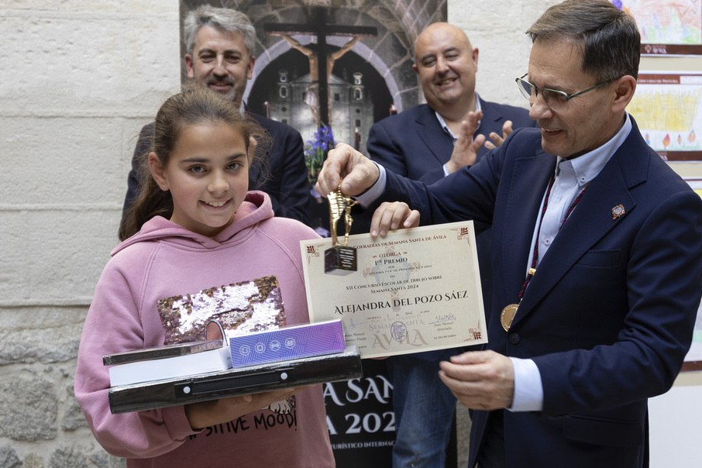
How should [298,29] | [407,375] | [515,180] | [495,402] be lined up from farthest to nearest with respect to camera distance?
1. [298,29]
2. [407,375]
3. [515,180]
4. [495,402]

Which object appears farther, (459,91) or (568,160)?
(459,91)

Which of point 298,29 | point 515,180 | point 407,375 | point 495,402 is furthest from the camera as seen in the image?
point 298,29

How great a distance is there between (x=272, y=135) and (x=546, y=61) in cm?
143

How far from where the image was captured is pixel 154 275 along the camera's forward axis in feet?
5.48

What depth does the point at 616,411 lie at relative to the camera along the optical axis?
1.64m

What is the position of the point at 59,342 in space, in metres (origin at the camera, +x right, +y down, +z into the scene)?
(-1.39, 0.52, 3.61)

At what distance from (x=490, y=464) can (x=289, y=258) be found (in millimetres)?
738

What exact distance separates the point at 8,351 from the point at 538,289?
284 centimetres

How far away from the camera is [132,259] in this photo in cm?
168

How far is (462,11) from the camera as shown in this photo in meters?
3.71

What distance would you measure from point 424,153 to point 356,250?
5.41ft

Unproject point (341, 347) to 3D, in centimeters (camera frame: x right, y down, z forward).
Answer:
(-2, 23, 148)

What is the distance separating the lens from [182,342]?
1.56 metres

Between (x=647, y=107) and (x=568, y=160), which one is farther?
(x=647, y=107)

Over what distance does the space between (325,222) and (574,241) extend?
217cm

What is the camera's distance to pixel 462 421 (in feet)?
12.2

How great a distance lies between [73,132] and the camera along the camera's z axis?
3593mm

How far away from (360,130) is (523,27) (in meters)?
0.99

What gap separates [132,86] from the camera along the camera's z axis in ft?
11.8

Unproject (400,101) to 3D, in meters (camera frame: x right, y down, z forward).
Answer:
(0.25, -0.67, 3.75)

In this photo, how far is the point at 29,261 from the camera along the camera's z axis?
3.61 metres
